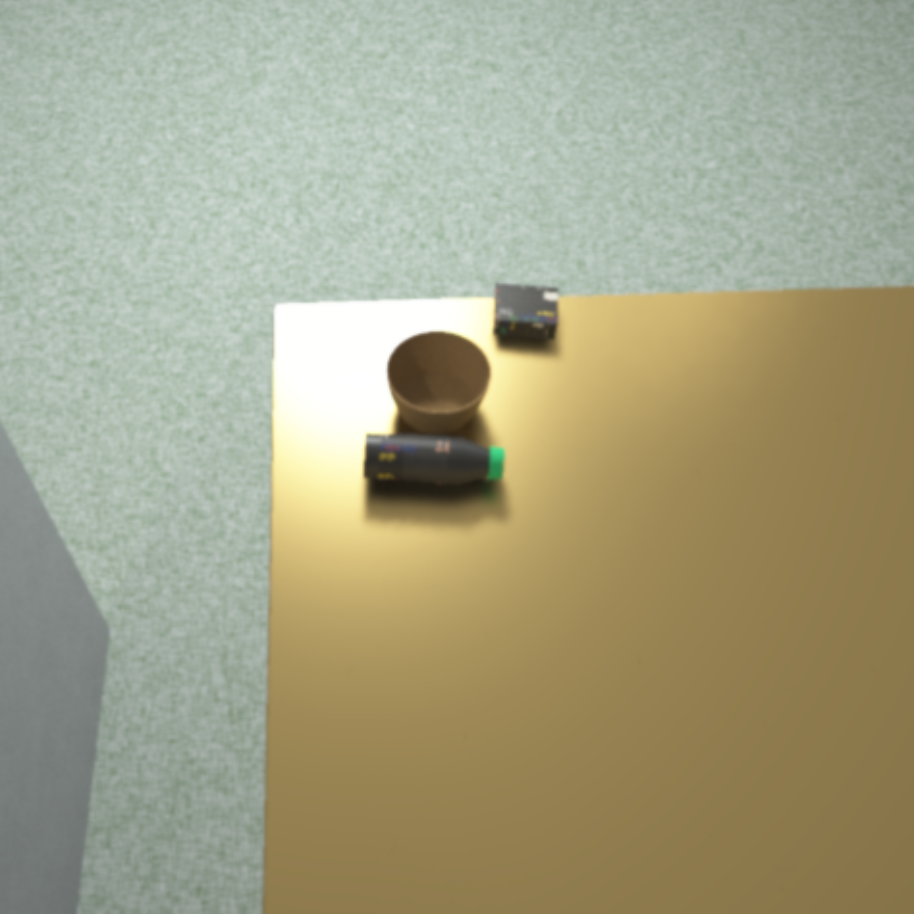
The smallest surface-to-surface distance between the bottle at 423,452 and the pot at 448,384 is 14 mm.
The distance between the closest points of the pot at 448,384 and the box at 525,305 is 61 mm.
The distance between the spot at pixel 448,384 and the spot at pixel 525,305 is 122 mm.
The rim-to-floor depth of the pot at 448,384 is 49 mm.
